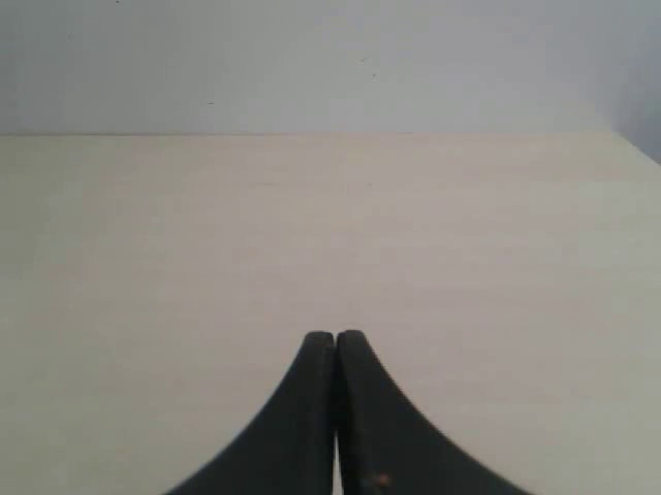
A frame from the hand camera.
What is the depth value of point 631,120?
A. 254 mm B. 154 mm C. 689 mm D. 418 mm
C
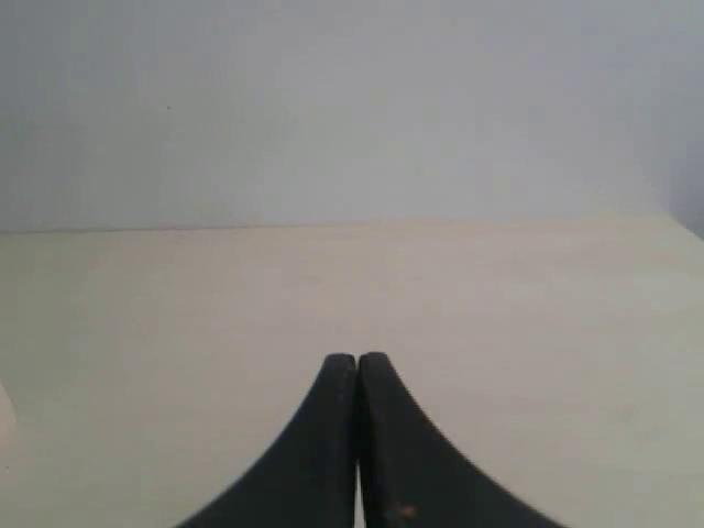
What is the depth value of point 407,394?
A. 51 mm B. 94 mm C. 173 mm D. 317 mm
B
